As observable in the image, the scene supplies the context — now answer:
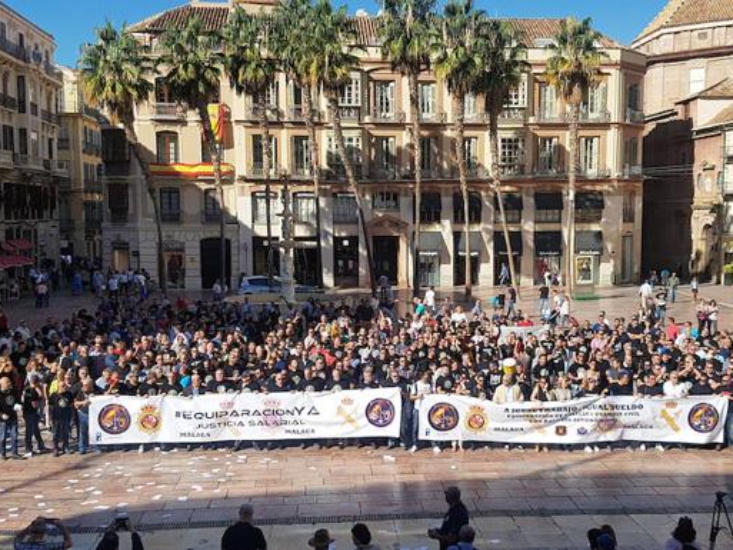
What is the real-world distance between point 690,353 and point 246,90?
98.4 feet

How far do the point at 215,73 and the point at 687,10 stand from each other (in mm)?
41847

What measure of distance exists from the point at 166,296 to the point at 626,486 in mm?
31595

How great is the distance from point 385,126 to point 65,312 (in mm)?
22136

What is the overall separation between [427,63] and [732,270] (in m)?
16.9

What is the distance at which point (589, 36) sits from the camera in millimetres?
41660

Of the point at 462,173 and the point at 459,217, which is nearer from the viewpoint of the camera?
the point at 462,173

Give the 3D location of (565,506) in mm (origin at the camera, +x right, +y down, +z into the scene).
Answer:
(3291, 3836, 14101)

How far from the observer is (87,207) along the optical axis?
74.0 meters

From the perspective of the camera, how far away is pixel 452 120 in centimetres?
5142

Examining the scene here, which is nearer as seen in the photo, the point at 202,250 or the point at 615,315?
the point at 615,315

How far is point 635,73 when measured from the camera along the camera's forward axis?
53426 mm

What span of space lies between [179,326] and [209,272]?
25.6 metres

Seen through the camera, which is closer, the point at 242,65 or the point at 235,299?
the point at 235,299

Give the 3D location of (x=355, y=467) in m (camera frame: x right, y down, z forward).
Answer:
(-0.22, 3.67, 16.19)

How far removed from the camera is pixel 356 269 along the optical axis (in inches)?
2049

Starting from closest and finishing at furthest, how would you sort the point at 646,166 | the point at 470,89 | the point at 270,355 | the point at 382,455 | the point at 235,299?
the point at 382,455 < the point at 270,355 < the point at 235,299 < the point at 470,89 < the point at 646,166

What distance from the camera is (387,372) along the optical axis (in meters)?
18.2

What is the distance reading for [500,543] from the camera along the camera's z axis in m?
12.6

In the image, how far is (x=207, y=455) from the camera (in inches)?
674

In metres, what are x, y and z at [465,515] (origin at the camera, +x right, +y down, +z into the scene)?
(1.19, 2.91, 10.31)

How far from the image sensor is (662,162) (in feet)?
201

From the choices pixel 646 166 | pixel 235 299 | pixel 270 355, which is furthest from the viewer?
pixel 646 166
